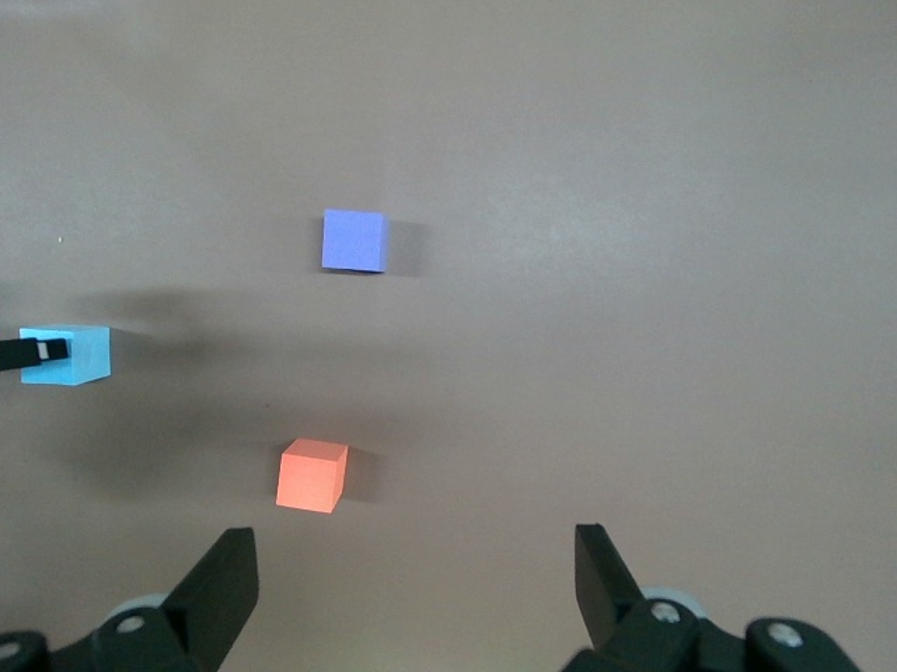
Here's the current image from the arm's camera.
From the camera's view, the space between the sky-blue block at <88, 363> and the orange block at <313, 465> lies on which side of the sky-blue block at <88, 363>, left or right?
right
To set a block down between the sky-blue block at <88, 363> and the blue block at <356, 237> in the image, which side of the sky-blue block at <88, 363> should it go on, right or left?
right
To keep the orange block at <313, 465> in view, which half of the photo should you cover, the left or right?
right
